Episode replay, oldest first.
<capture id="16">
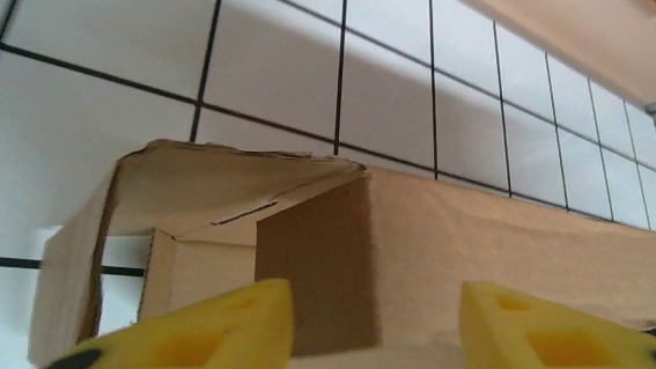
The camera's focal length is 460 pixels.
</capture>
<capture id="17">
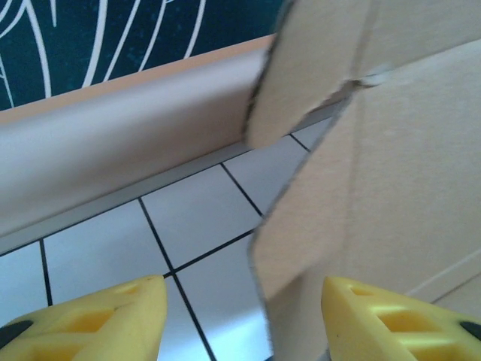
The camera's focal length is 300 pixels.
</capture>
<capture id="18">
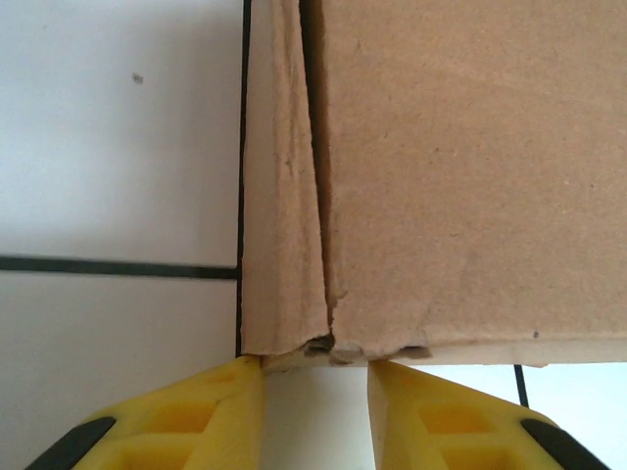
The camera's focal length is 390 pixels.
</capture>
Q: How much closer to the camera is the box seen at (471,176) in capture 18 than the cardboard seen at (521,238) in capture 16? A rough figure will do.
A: 8 centimeters
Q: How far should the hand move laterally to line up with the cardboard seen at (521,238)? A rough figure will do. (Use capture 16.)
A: right by 5 centimeters
